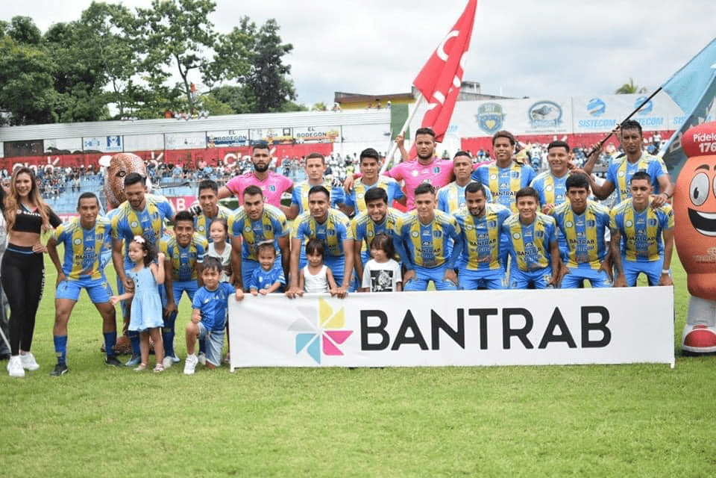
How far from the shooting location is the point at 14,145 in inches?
1857

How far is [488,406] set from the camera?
6.14 m

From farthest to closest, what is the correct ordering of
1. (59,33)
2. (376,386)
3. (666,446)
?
1. (59,33)
2. (376,386)
3. (666,446)

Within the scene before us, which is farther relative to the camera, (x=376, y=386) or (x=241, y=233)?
(x=241, y=233)

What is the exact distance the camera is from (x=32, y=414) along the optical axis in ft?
21.0

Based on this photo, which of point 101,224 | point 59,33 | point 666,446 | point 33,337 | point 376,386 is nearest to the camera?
point 666,446

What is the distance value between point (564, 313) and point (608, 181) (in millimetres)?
1926

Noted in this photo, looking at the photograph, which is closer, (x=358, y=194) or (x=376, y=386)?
(x=376, y=386)

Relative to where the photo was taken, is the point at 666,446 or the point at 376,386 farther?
the point at 376,386

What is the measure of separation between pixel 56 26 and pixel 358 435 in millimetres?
52753

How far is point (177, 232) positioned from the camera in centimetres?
804

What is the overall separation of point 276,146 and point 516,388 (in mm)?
35667

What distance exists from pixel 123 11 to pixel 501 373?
45704mm

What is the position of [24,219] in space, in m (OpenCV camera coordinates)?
(-3.25, -0.19, 7.98)

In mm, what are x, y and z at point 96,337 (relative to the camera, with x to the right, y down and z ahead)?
(-3282, 1241, 10258)

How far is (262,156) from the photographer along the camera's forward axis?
8750mm

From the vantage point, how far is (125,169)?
32.9 ft

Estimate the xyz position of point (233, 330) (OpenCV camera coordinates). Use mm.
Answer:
(-1168, 860, 7688)

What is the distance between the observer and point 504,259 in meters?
8.32

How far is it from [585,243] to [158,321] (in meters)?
4.18

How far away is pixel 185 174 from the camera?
39094 mm

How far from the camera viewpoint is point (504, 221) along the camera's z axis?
801 centimetres

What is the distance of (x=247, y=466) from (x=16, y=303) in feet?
13.3
